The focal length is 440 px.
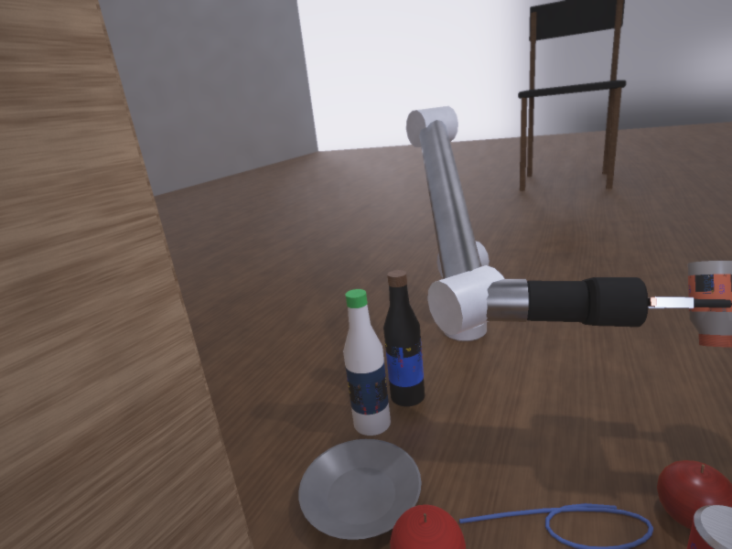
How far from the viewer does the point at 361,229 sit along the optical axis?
1.84 metres

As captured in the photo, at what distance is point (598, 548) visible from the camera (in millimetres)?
479

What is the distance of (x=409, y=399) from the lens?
737 millimetres

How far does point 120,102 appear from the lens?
27.1 centimetres

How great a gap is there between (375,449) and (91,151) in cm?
52.7

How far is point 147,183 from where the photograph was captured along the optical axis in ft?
0.97

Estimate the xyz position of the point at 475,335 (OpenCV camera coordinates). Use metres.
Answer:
(0.227, 0.126, 0.910)

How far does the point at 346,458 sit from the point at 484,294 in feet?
1.02

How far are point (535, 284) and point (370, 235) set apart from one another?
122.6cm

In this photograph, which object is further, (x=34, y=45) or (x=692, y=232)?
(x=692, y=232)

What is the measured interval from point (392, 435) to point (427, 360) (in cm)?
21.7

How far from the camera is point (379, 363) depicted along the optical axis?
2.140 feet

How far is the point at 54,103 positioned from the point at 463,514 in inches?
22.51

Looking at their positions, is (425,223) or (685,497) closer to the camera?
(685,497)

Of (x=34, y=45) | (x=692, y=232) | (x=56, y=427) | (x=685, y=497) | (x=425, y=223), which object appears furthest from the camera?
(x=425, y=223)

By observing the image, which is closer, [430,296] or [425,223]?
[430,296]

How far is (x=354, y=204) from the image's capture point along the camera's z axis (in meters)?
2.31

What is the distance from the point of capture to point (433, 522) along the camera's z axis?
45.4 cm

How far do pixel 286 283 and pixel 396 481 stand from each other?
0.84m

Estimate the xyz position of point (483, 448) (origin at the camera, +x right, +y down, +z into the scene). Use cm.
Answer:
(17.1, 25.3, 63.7)

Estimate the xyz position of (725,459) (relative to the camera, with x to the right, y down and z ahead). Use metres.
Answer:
(0.470, 0.243, 0.574)

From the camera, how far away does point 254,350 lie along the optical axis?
0.98 metres

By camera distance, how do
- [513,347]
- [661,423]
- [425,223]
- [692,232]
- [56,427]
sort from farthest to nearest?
[425,223]
[692,232]
[513,347]
[661,423]
[56,427]
